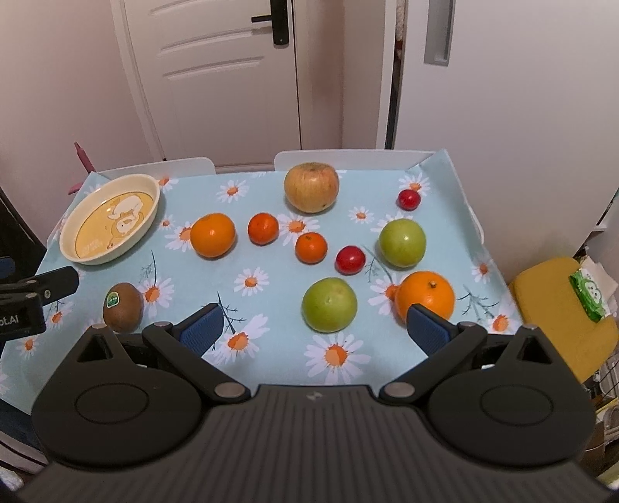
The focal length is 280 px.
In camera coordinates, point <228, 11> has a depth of eighty-eight centimetres.
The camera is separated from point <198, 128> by one hundred thirty centimetres.
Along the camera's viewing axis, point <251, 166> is one hundred forty-nine centimetres out.
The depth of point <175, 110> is one hundred twenty-one centimetres.
